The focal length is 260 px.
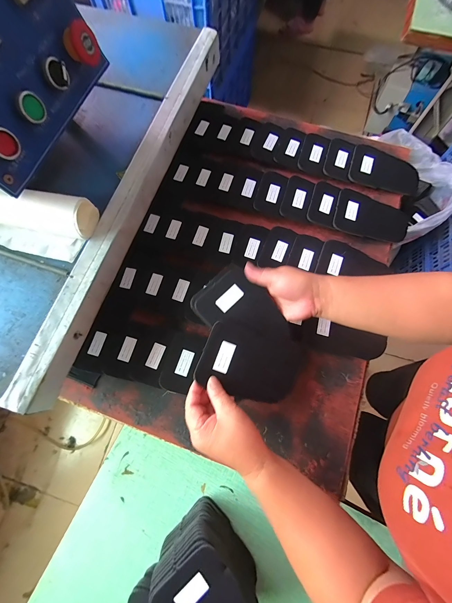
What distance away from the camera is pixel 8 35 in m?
0.254

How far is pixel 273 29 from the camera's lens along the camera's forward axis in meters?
1.576

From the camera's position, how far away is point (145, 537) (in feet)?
1.450

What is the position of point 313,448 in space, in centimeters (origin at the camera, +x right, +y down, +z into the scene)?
(13.7, 23.1, 40.3)

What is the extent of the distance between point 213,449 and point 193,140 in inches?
23.43

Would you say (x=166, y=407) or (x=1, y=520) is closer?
(x=166, y=407)

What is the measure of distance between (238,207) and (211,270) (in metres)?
0.150

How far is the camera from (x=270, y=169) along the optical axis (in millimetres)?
542

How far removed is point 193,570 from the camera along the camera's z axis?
333mm

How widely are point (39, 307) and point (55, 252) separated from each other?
8.0 centimetres

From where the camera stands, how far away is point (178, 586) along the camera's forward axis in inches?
12.95

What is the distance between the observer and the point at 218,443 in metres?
0.298

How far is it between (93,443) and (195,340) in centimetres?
107.2

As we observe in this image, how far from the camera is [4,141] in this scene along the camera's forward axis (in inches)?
10.51

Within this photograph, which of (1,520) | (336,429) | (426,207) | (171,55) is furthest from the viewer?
(1,520)

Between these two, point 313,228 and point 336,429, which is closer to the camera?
point 336,429

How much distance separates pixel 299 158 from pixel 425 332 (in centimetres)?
41.3

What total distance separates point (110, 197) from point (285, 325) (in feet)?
1.071

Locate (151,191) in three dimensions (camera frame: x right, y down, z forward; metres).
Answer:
(-0.124, -0.182, 0.428)

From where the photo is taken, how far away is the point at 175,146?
456mm

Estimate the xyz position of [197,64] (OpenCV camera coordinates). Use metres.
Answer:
(-0.050, -0.422, 0.457)

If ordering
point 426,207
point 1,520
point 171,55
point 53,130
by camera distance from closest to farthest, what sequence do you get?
point 53,130, point 171,55, point 426,207, point 1,520

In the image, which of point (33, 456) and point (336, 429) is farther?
point (33, 456)
